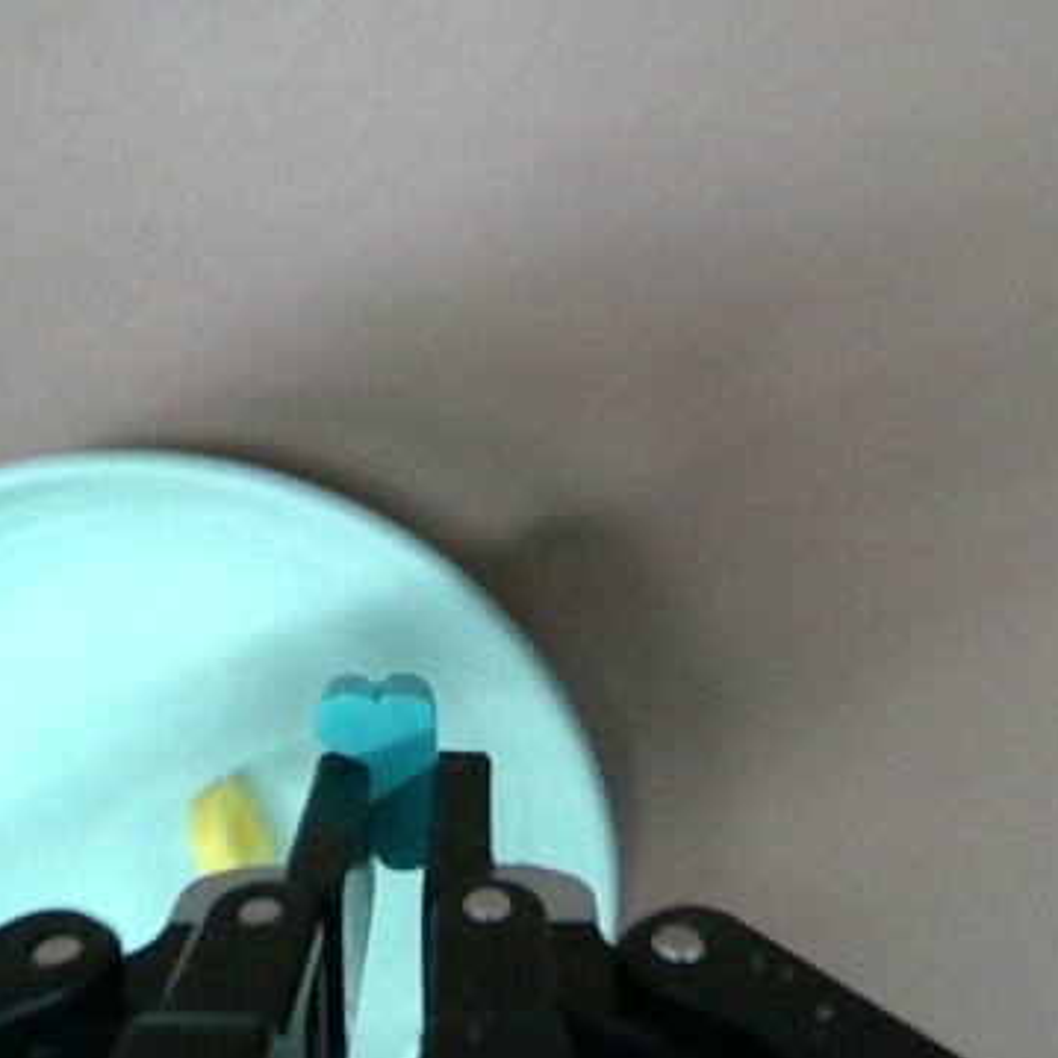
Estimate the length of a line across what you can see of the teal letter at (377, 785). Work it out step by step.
True span ≈ 2.4 cm
Edges: (377, 679), (377, 856)
Span in pixels = 856 - 679 = 177 px
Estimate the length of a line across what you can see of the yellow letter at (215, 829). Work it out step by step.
True span ≈ 1.6 cm
Edges: (190, 838), (260, 815)
Span in pixels = √((260 - 190)² + (838 - 815)²) = 74 px
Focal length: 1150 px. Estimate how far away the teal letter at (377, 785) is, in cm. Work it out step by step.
Depth = focal length × true span / span in pixels = 1150 × 2.4 / 177 = 15.6 cm
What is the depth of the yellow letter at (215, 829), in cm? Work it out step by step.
Depth = focal length × true span / span in pixels = 1150 × 1.6 / 74 = 24.9 cm
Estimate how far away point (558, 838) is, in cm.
24.8
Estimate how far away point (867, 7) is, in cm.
23.4
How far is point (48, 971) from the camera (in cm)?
10.5
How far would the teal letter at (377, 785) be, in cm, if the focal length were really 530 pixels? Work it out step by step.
Depth = focal length × true span / span in pixels = 530 × 2.4 / 177 = 7.2 cm
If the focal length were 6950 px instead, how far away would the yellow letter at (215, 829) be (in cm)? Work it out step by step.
Depth = focal length × true span / span in pixels = 6950 × 1.6 / 74 = 150.3 cm
